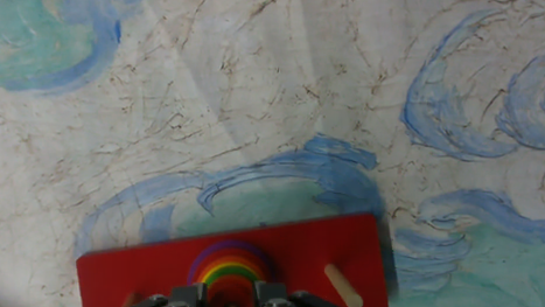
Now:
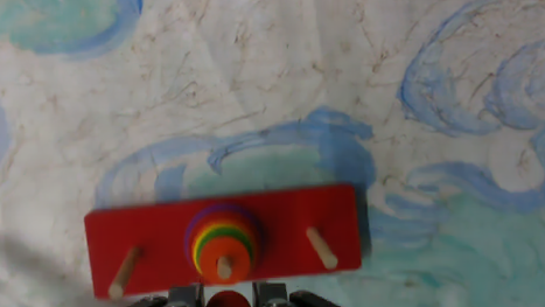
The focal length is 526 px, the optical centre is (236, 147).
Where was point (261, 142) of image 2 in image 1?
[256, 177]
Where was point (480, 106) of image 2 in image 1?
[492, 126]
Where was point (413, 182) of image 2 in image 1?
[426, 214]
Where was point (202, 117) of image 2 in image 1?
[189, 151]
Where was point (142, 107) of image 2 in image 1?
[124, 144]
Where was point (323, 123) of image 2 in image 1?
[322, 152]
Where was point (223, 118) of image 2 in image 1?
[212, 151]
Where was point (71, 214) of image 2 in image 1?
[49, 266]
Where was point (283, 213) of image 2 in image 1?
[282, 253]
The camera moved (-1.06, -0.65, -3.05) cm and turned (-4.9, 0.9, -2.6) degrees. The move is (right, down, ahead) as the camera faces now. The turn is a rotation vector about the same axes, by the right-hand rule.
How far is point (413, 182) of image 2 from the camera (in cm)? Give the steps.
In image 1: (426, 214)
Lens distortion: small
With the camera's turn undone = (426, 214) rotated by (4.9, -0.9, 2.6) degrees = (413, 177)
Parallax in y = 177 - 182 = -5 px, too small to triangulate
Depth by eye ≈ 35.9 cm
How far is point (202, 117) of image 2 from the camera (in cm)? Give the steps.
In image 1: (189, 151)
Lens distortion: small
With the camera's turn undone = (189, 151) rotated by (4.9, -0.9, 2.6) degrees = (181, 104)
Parallax in x = 181 - 202 = -21 px
Pixels from centre = 181 - 236 = -55 px
Depth = (focal length · move right - pixels from centre · move ahead) / parallax = (526 · (-1.06) - (-55) · (-3.05)) / (-21) = (-557.56 - 167.75) / (-21) = -725.31 / (-21) = 34.5 cm
